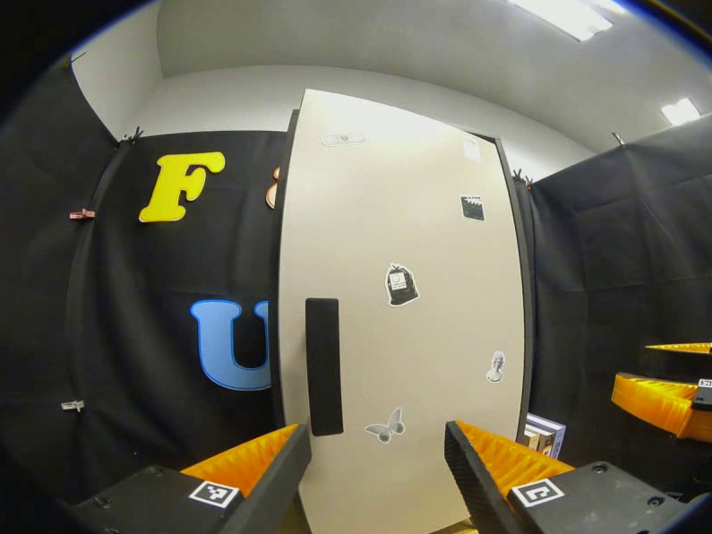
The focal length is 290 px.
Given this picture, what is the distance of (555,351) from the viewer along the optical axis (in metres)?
1.079

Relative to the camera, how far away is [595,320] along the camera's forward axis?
918mm

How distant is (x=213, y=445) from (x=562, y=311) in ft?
5.163

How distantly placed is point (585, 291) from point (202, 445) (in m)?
1.671

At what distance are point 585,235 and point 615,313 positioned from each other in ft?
1.420

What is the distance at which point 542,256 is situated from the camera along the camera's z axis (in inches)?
49.52

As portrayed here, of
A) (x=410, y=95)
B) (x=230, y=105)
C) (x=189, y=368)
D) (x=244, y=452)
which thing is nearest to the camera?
(x=244, y=452)

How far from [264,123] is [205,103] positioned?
1.265ft

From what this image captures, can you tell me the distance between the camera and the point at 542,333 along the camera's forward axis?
3.859ft

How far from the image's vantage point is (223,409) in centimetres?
70.5

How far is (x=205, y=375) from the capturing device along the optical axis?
72.3cm

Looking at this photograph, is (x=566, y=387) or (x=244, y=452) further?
(x=566, y=387)

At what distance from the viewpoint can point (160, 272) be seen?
30.37 inches

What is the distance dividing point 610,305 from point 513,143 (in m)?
1.293

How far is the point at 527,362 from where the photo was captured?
359mm

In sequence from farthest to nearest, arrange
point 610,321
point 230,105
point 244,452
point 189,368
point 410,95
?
1. point 410,95
2. point 230,105
3. point 610,321
4. point 189,368
5. point 244,452

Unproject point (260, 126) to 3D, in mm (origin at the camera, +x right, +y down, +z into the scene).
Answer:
(-416, -688, 1050)

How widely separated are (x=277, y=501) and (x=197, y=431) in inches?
35.32

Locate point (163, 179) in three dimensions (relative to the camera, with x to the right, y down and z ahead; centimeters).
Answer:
(-71.3, -38.2, 84.4)

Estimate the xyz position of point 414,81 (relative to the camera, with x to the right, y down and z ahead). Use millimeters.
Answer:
(357, -1440, 1528)

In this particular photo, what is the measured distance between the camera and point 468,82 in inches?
59.96

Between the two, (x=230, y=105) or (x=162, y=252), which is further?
(x=230, y=105)

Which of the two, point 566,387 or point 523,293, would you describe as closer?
point 523,293
